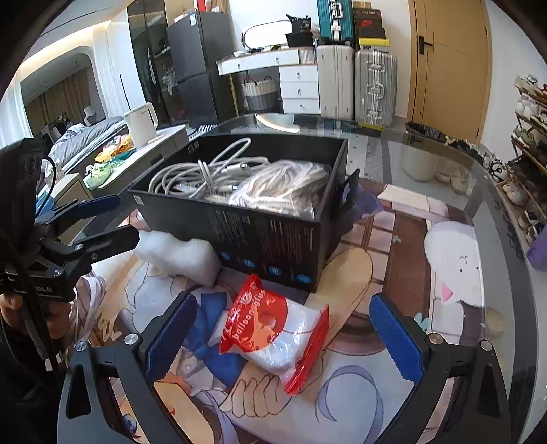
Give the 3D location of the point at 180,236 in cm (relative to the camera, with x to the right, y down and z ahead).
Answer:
(-9.2, 0.0, 17.0)

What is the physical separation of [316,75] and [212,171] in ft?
5.852

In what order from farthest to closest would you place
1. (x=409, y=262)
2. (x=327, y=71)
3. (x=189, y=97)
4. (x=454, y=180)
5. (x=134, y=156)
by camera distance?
(x=189, y=97)
(x=327, y=71)
(x=134, y=156)
(x=454, y=180)
(x=409, y=262)

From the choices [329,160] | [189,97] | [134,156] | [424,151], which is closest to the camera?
[329,160]

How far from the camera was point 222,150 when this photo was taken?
228 millimetres

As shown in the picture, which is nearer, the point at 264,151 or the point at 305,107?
the point at 264,151

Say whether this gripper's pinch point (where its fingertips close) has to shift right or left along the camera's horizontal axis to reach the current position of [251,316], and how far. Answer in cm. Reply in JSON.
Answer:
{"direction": "left", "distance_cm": 2.1}

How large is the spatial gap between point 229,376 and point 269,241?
0.096 m

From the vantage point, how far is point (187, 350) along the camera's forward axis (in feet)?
0.419

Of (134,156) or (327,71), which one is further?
(327,71)

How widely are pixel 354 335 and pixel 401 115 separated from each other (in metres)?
2.376

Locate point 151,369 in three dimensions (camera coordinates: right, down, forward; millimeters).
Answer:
(-48, 48, 53)

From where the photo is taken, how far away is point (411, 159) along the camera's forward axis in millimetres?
318

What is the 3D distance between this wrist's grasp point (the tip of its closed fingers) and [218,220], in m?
0.063

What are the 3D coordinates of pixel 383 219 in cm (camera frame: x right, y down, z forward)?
(10.4, -1.8, 20.2)

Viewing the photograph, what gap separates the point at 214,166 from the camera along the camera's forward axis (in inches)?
7.29

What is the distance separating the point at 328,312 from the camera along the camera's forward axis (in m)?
0.131

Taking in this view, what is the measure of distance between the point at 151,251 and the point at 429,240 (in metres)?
0.260

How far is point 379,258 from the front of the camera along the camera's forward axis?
0.170 metres

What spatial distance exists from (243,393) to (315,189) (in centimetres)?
16.0

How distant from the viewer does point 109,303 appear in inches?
6.07

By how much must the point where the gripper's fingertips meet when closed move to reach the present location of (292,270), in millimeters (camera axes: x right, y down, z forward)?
(4, -14, 12)

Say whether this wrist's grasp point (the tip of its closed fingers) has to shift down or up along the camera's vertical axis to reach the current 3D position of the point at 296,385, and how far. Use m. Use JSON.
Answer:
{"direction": "down", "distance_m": 0.047}

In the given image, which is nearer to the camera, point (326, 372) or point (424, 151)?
point (326, 372)

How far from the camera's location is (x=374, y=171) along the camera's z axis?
0.285m

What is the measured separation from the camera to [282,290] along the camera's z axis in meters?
0.159

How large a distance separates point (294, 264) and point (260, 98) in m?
2.053
